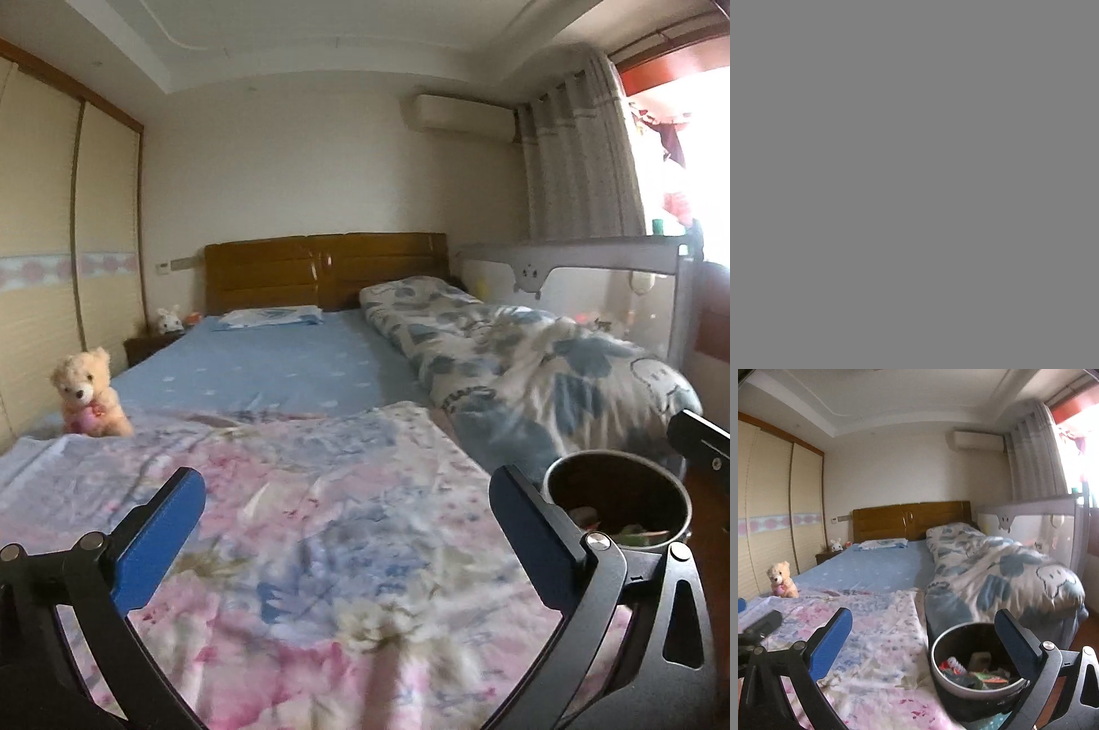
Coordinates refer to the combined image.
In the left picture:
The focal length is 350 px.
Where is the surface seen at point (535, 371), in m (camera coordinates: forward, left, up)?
(0.659, -0.356, -0.011)

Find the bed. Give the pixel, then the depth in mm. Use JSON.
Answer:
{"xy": [270, 371], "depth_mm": 1161}

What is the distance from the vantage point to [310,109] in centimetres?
211.9

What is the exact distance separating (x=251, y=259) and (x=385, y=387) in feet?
5.897

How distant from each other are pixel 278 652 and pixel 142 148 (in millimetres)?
3222

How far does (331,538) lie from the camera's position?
0.311 metres

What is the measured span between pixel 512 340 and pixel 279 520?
31.99 inches

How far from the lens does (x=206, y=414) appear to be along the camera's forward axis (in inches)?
29.50

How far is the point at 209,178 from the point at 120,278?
1.002 m

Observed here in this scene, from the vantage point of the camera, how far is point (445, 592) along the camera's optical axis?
23.4cm

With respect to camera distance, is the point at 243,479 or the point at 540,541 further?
the point at 243,479

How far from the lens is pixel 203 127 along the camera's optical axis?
204.2 centimetres

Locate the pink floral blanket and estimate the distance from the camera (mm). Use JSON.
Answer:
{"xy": [303, 533], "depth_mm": 317}

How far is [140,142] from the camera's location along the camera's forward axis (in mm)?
1949

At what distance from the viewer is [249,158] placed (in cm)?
217.5

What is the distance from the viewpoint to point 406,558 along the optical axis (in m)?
0.279

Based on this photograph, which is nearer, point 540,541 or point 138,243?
point 540,541

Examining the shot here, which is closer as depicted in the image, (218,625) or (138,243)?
(218,625)

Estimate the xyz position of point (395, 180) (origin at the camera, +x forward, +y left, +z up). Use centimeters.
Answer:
(233.7, -24.5, 138.1)
